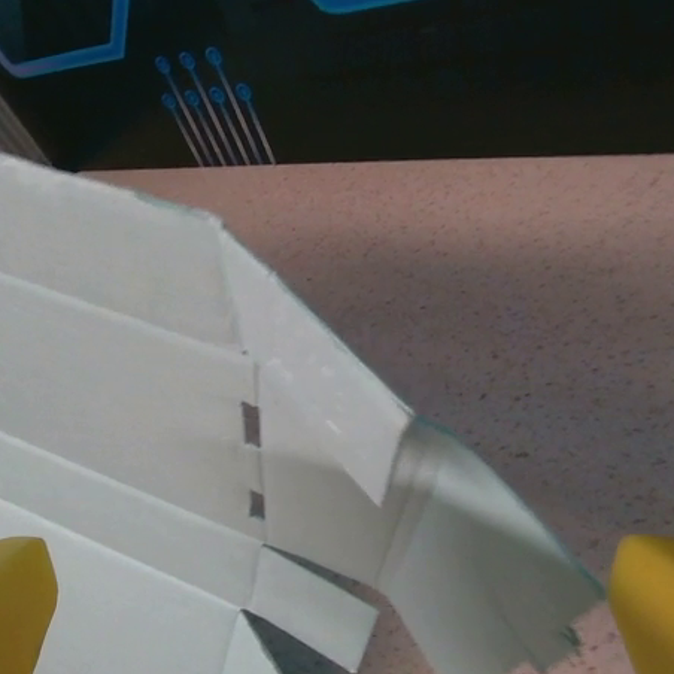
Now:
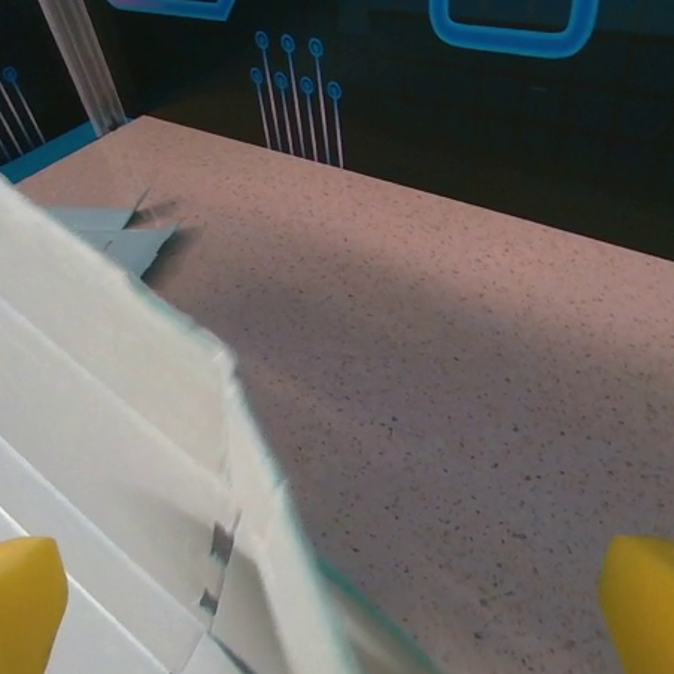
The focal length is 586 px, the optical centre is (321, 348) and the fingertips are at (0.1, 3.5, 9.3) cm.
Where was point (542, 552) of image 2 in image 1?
[547, 464]
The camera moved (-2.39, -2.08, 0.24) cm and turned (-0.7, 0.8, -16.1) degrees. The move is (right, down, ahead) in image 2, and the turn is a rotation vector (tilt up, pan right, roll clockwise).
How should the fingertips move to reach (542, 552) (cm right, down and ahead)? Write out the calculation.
Match in image 1: (547, 464)
Lens distortion: small
Without the rotation = (547, 464) rotated by (0.7, -0.8, 16.1) degrees = (497, 513)
Parallax in x = 497 - 542 = -45 px
Pixels from centre = 497 - 321 = 176 px
Depth = (focal length * move right - pixels from centre * move ahead) / parallax = (586 * (-2.39) - 176 * 0.24) / (-45) = (-1400.54 - 42.24) / (-45) = -1442.78 / (-45) = 32.1 cm
Right of the camera = (x - centre x) * depth / focal length = (542 - 321) * 32.1 / 586 = 12.1 cm
Down from the camera = (y - centre y) * depth / focal length = (552 - 348) * 32.1 / 586 = 11.2 cm
From the fingertips = (right, down, depth) - fingertips = (12.1, 11.2, 32.1) - (0.1, 3.5, 9.3) = (12.0, 7.7, 22.8) cm
Would the fingertips close on that exact spot? no
